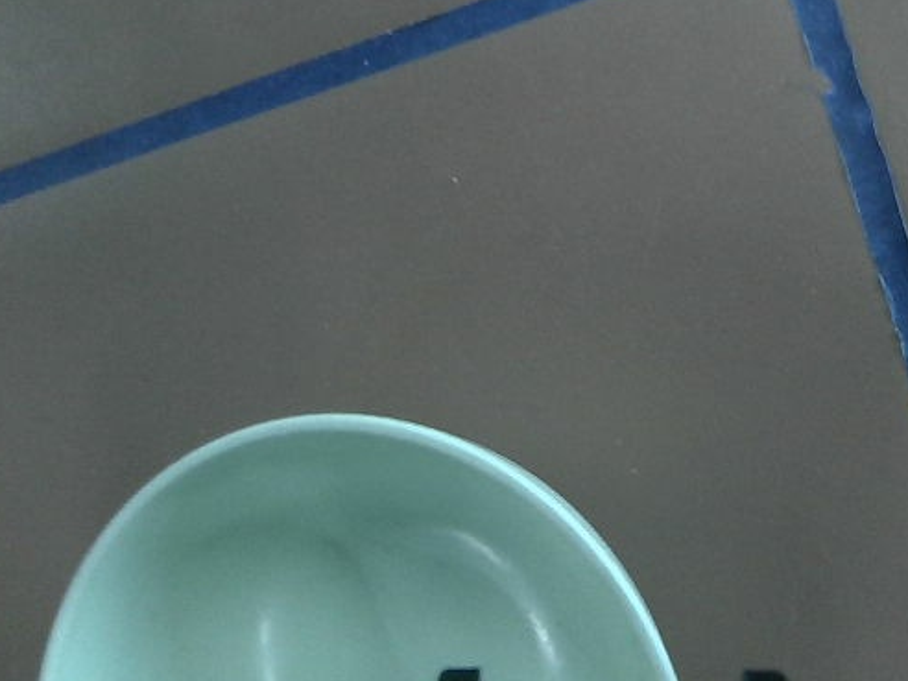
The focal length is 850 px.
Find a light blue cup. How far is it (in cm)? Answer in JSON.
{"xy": [334, 556], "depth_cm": 20.9}
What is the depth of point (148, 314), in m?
0.241
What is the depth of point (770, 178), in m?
0.207
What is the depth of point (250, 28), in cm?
24.1
